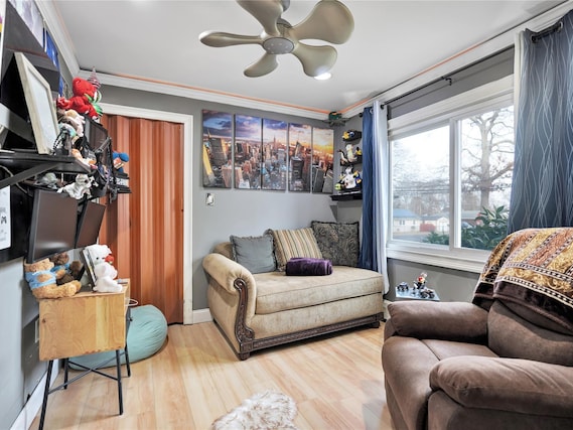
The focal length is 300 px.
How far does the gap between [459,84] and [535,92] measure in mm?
722

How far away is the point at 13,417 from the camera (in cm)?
146

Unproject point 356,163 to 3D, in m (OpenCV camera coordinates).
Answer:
(0.87, -0.63, 3.62)

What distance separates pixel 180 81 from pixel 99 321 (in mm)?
2273

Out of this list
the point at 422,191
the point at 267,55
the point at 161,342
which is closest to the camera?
the point at 267,55

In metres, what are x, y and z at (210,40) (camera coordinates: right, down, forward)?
(-0.45, -1.04, 1.78)

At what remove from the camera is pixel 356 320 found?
287 cm

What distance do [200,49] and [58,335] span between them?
7.09ft

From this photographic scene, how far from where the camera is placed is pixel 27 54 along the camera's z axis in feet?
3.91

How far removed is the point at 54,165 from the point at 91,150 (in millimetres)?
881

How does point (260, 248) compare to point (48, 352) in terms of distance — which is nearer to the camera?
point (48, 352)

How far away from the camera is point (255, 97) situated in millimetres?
3307

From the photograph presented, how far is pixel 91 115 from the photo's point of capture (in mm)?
1838

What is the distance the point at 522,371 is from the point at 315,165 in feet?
10.2

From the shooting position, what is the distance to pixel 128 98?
9.47ft

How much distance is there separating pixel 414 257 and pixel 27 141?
2980 millimetres

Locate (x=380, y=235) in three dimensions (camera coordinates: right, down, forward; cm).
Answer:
(100, 21, 313)

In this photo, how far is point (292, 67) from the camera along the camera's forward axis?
261 cm

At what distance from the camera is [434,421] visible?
101 cm

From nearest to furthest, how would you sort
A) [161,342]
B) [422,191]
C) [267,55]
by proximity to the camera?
[267,55], [161,342], [422,191]

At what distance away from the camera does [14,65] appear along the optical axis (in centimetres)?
109

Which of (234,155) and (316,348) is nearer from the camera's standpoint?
(316,348)
